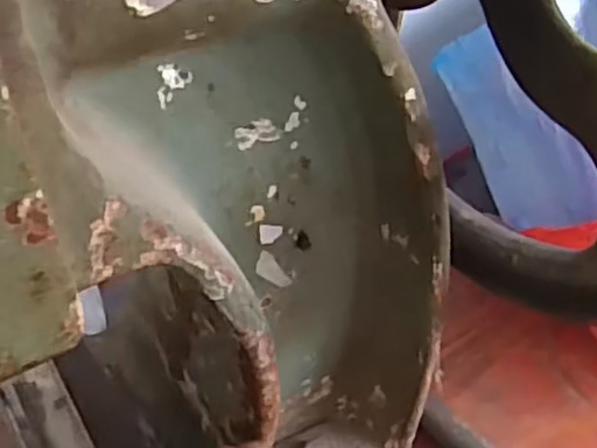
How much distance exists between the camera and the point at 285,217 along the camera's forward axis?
1.137ft

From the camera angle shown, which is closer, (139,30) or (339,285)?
(139,30)

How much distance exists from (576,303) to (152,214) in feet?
0.67

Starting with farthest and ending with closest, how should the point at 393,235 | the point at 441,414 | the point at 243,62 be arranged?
1. the point at 441,414
2. the point at 393,235
3. the point at 243,62

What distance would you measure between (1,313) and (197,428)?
19.5 cm

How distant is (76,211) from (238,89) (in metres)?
0.10

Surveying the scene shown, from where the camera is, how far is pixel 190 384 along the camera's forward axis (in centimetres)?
37.0

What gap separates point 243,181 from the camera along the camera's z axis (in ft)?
1.05

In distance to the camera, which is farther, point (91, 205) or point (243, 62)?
point (243, 62)

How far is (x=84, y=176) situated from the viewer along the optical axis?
8.34 inches

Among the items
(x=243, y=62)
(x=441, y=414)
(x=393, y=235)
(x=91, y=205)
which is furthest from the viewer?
(x=441, y=414)

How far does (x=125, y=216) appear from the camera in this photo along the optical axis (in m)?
0.23

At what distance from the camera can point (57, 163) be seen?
8.02 inches

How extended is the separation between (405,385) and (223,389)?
0.383 ft

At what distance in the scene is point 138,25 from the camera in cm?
22.3

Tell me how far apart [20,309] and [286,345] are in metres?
0.22

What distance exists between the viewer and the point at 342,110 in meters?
0.33

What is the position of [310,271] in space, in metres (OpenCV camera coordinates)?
(0.008, 0.024, 0.380)

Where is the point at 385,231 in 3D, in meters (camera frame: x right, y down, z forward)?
(0.047, 0.004, 0.380)

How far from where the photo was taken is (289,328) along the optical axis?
397 mm

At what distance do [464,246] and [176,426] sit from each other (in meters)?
0.17

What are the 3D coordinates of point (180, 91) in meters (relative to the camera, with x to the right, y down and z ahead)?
(-0.042, -0.049, 0.279)
